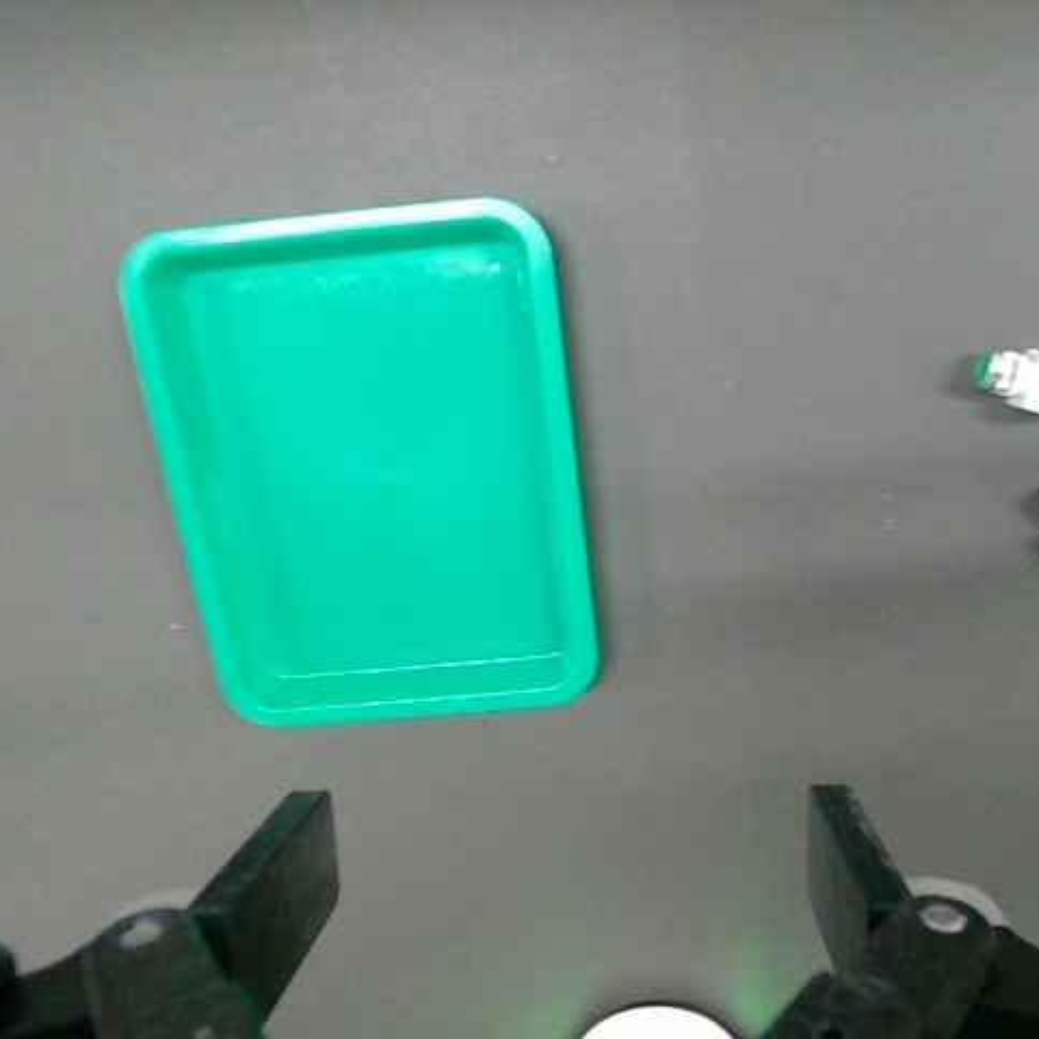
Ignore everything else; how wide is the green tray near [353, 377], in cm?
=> It measures about 26.4 cm.
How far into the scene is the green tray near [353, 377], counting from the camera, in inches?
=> Around 21.5 in.
